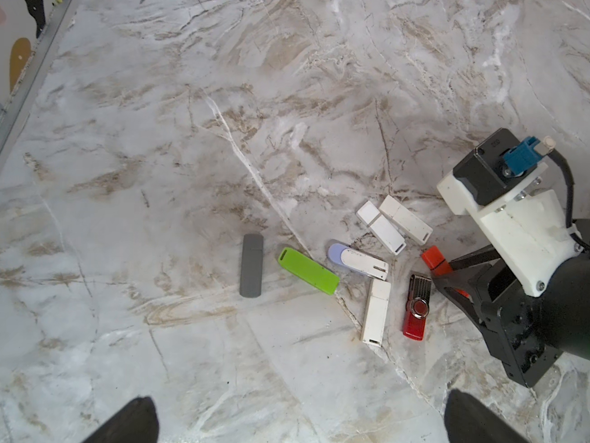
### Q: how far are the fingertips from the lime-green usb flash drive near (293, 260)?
18.1 centimeters

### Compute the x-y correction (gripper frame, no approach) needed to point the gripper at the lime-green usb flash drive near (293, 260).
0.8 centimeters left and 5.2 centimeters down

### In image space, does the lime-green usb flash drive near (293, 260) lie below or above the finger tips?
above

